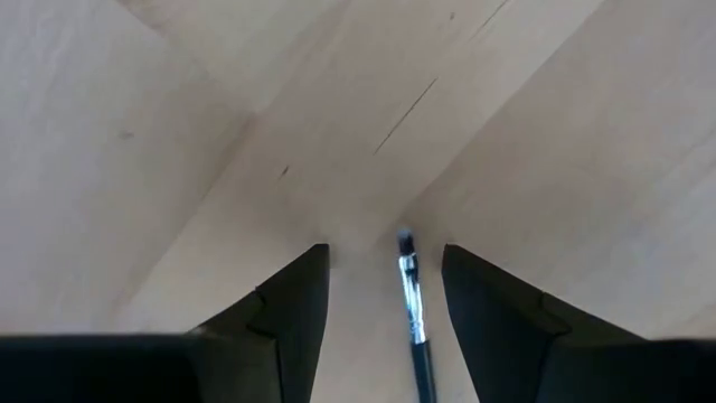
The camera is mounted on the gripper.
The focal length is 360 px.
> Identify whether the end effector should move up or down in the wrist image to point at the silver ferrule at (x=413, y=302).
down
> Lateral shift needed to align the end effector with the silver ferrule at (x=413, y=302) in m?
0.007 right
